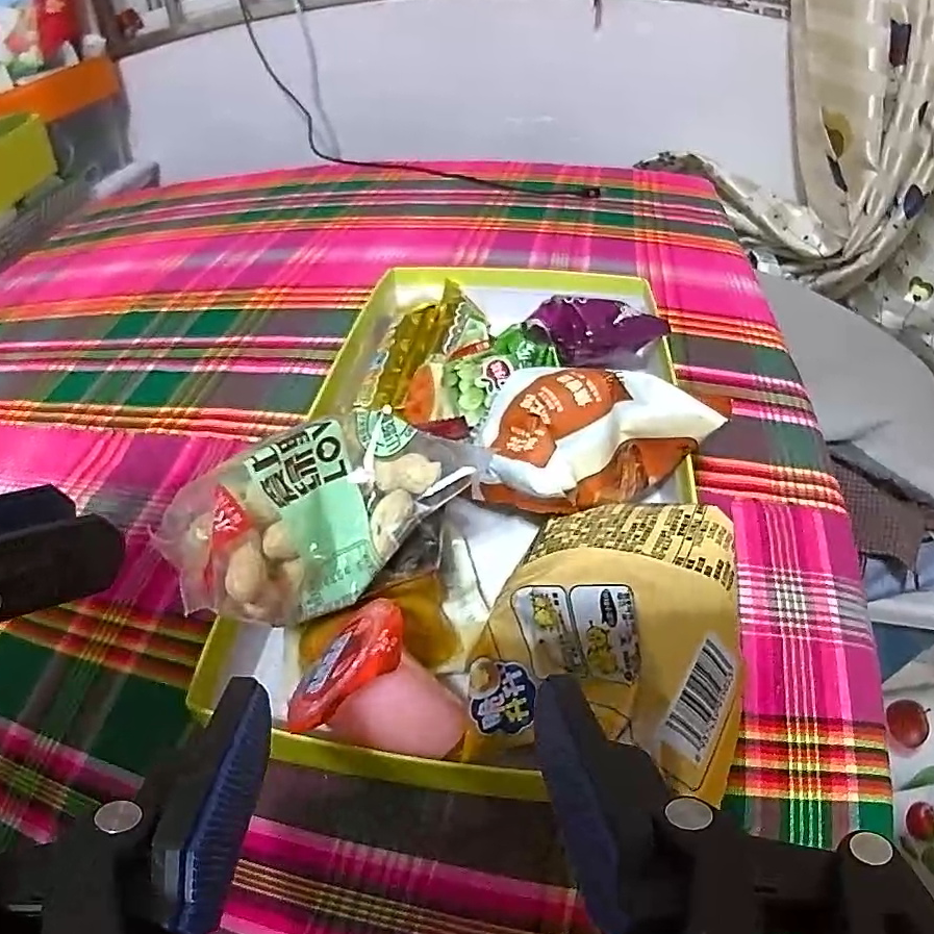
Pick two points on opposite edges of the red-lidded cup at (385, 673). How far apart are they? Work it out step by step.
Physical span ≈ 3.9 cm
Edges: (370, 747), (400, 609)
Span in pixels = √((400 − 370)² + (747 − 609)²) = 141 px
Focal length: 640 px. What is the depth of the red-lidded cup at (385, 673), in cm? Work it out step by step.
Depth = focal length × physical span ÷ span in pixels = 640 × 3.9 ÷ 141 = 17.7 cm
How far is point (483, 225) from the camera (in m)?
0.481
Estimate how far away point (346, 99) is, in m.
0.776
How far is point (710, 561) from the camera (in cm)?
15.5
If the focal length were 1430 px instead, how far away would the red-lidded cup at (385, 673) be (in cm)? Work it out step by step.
Depth = focal length × physical span ÷ span in pixels = 1430 × 3.9 ÷ 141 = 39.6 cm
